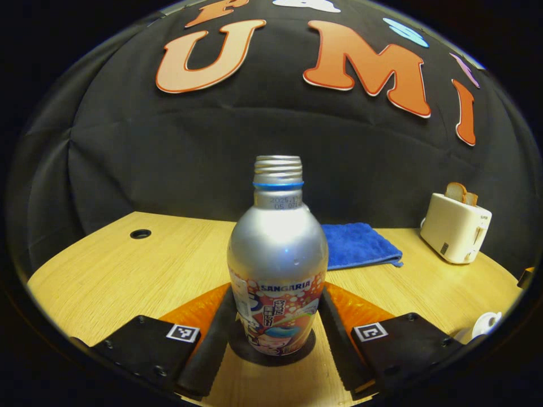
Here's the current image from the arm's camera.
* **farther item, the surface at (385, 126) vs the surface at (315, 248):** the surface at (385, 126)
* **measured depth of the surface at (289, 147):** 14.3 inches
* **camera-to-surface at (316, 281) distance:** 3.6 inches
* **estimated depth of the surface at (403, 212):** 17.8 inches
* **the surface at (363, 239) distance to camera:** 13.9 inches
